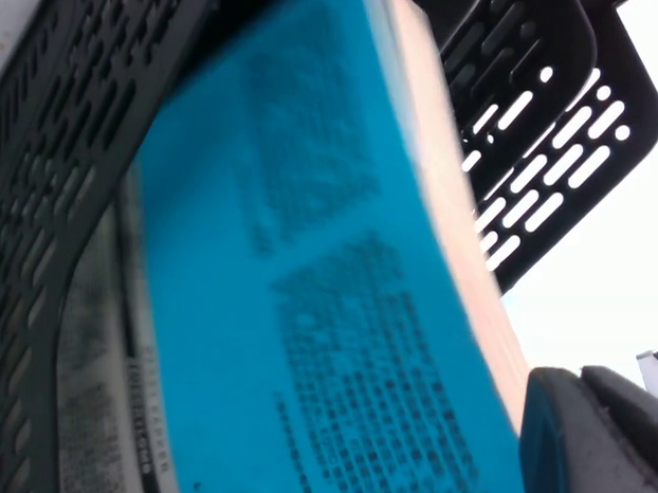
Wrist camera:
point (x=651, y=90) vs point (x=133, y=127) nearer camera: point (x=133, y=127)
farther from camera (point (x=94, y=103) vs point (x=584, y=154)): point (x=584, y=154)
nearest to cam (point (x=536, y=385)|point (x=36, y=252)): point (x=536, y=385)
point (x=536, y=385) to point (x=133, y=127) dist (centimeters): 13.9
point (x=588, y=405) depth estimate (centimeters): 9.7
